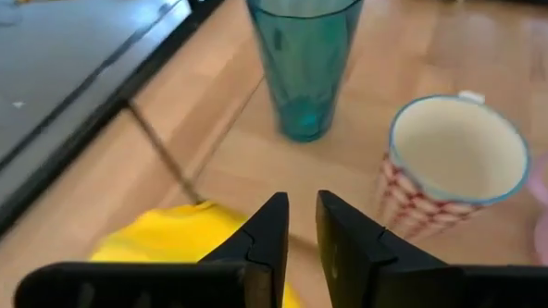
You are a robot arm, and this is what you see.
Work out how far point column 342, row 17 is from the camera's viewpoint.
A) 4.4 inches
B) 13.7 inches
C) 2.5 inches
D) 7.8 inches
D
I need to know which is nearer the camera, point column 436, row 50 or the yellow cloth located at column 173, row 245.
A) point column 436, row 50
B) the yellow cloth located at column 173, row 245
B
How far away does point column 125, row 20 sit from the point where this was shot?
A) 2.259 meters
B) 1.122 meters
A
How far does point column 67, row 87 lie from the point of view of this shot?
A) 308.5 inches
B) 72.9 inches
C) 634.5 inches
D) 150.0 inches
B
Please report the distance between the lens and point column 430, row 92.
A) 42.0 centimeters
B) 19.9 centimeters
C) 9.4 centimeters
A
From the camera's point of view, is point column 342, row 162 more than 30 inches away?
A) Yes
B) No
B
